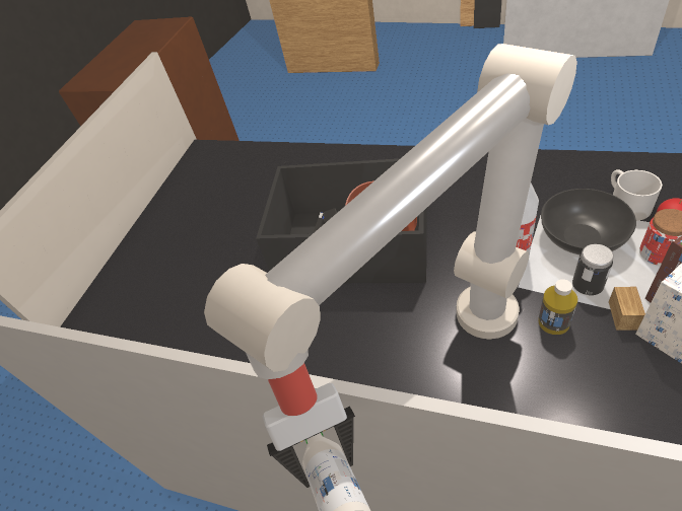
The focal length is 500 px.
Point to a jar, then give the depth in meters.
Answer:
(593,269), 1.052 meters

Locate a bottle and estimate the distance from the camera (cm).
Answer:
(557, 307), 100.3 cm

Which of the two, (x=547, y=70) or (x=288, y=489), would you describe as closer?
(x=547, y=70)

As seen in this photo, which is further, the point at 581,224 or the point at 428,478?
the point at 581,224

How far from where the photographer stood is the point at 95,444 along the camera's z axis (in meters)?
2.027

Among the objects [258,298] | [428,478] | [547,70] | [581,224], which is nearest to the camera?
[258,298]

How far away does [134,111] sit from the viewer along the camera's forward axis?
1490 mm

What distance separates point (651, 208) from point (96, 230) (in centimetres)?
142.7

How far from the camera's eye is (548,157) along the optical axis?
1.426 metres

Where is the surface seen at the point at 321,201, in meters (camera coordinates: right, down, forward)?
(-0.056, -0.150, 1.391)

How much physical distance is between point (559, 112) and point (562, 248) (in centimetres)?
47.9

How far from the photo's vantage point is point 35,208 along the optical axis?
47.19 inches

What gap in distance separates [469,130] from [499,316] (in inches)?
20.25

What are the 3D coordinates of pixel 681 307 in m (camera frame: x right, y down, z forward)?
(0.599, 0.092, 0.910)

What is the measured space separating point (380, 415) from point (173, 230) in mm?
965

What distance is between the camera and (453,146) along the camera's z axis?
68.0 cm

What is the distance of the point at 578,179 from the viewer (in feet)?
4.430

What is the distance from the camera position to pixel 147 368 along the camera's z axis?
898 millimetres

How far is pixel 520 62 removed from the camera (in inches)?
28.56
